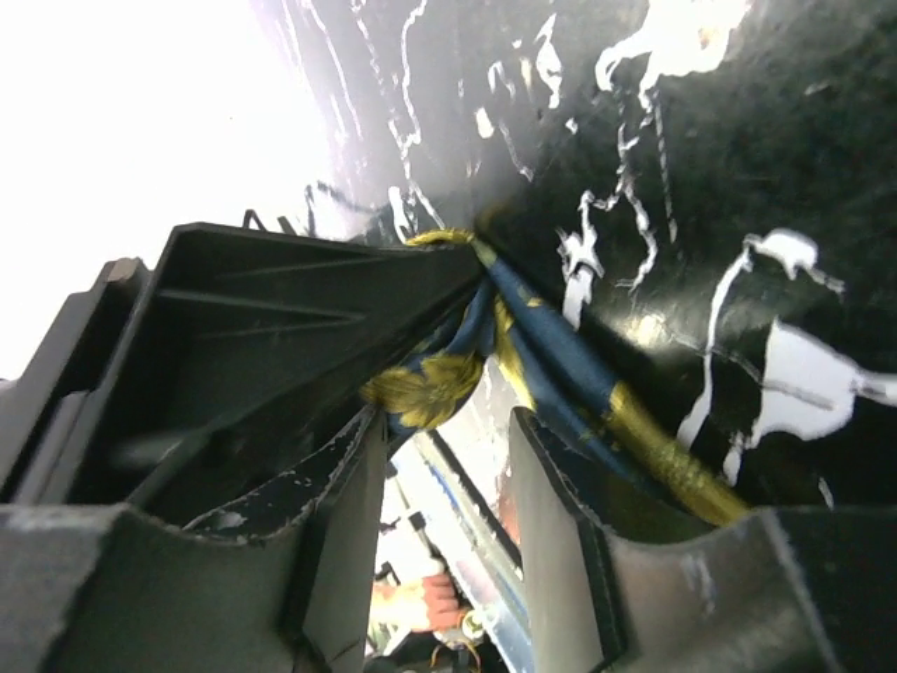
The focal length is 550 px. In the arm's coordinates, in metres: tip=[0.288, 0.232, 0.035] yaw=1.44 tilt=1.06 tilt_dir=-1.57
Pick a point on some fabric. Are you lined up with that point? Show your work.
Fabric: pixel (562, 379)
Where the gripper would land if lowered straight down: (447, 413)
Error right in the picture ≈ 0.015 m
Error up in the picture ≈ 0.021 m
Picture right, in the arm's axes = (cos(yaw), sin(yaw)) = (cos(1.44), sin(1.44)) = (0.130, 0.991)
Picture up, in the arm's axes = (-sin(yaw), cos(yaw)) = (-0.991, 0.130)
Move = error right · picture right + error up · picture up = 0.015 · (0.130, 0.991) + 0.021 · (-0.991, 0.130) = (-0.019, 0.018) m
New position = tip + move = (0.288, 0.232) + (-0.019, 0.018) = (0.269, 0.250) m
Length of the move = √((-0.019)² + 0.018²) = 0.026 m
Lined up (within 0.02 m)? 0.026 ≥ 0.02, so no
